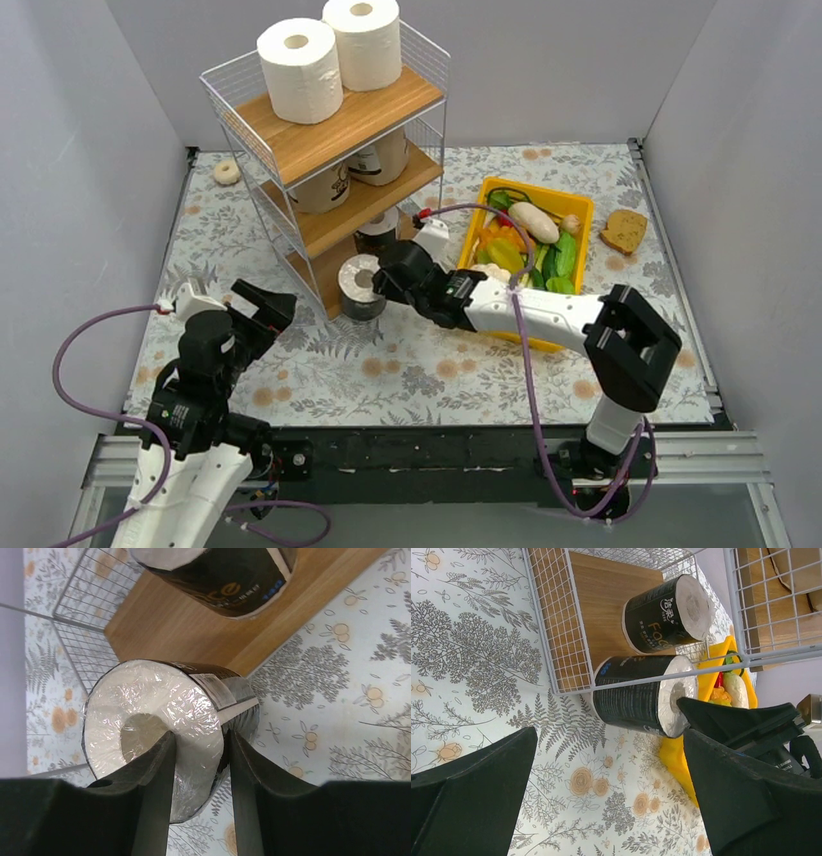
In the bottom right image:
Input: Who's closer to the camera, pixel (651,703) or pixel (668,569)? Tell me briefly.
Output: Closer: pixel (651,703)
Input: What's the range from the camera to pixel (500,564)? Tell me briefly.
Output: That's 11.5 inches.
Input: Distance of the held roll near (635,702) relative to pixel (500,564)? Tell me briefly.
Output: I get 8.9 inches.
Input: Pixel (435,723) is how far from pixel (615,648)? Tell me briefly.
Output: That's roughly 10.3 inches.
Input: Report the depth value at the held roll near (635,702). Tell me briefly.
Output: The camera is 11.1 inches from the held roll near (635,702).
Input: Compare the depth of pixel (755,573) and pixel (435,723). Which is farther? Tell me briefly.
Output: Pixel (435,723) is further away.
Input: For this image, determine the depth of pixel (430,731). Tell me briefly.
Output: Looks like 9.5 inches.
